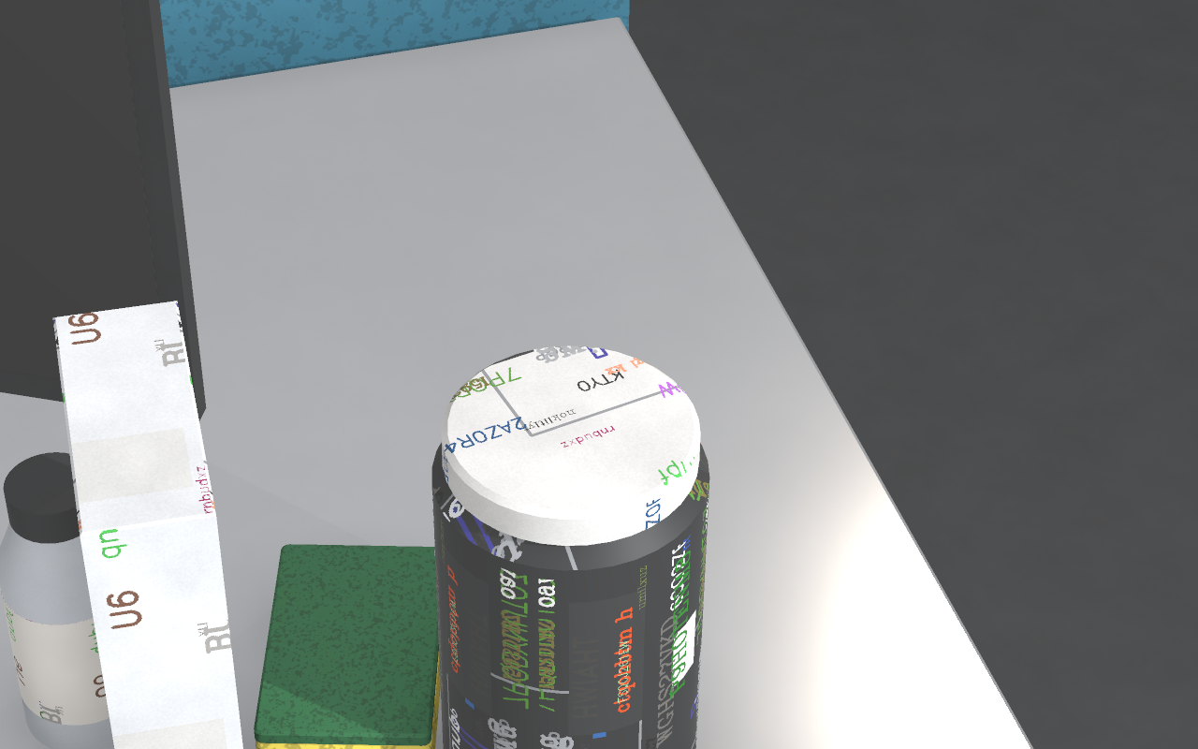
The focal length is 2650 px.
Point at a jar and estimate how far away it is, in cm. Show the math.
Location: (570, 555)
Edges: (434, 547), (706, 547)
Apparent size = 706 − 434 = 272 px
Physical size ≈ 8.5 cm
Distance = focal length × physical size ÷ apparent size = 2650 × 8.5 ÷ 272 = 82.8 cm
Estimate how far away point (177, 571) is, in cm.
73.2
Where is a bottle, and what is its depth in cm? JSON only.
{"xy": [51, 608], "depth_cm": 87.2}
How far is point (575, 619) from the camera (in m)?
0.82
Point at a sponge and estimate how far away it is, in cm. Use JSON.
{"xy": [351, 650], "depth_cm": 92.2}
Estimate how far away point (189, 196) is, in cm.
116.5
